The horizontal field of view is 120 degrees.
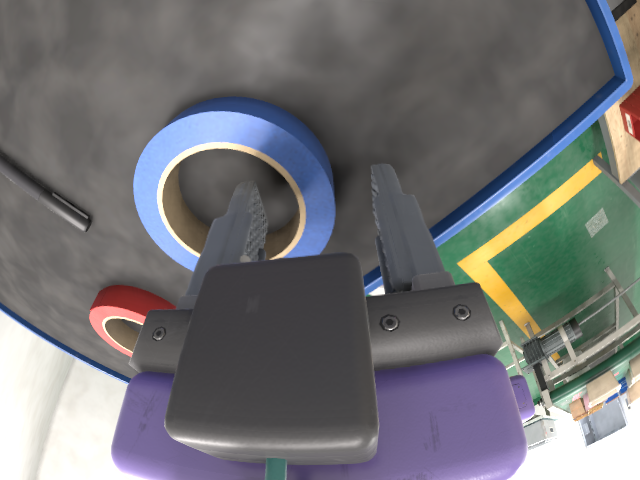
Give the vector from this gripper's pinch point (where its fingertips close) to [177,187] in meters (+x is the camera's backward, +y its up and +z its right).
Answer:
(-0.013, 0.008, -0.084)

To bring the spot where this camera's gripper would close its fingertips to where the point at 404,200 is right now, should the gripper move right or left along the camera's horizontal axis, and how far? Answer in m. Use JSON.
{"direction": "right", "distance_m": 0.035}

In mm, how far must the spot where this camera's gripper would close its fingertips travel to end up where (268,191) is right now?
35

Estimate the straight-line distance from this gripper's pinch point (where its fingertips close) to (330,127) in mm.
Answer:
36

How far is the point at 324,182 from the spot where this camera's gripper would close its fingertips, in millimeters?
14

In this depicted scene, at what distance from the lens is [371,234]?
19.8 centimetres

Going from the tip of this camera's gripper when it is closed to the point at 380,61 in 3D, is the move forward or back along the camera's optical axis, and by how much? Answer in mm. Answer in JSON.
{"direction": "back", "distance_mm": 30}

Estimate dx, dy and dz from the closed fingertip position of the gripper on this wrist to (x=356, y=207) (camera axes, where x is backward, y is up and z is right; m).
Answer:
(-0.028, -0.004, 0.024)

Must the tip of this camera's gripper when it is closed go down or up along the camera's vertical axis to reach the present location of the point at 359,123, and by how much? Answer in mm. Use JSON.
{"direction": "up", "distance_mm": 36}

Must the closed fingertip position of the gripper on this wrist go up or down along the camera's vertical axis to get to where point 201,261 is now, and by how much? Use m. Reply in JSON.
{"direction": "down", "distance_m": 0.031}

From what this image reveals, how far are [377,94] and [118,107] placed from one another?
0.465ft

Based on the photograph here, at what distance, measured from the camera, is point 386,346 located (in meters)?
0.063

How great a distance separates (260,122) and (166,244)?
98 mm

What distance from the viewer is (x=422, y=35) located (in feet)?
0.382

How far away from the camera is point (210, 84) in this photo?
0.436 feet

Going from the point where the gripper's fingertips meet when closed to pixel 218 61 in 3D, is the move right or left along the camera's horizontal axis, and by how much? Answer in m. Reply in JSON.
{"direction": "left", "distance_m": 0.047}

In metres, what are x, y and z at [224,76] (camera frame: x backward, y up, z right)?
(-0.131, 0.080, -0.047)

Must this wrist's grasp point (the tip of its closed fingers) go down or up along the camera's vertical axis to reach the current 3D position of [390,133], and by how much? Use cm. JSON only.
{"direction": "up", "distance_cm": 3.3}

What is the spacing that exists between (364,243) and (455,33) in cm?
14.0

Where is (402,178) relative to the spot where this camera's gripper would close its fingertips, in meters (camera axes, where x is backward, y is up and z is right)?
(-0.014, 0.012, 0.049)
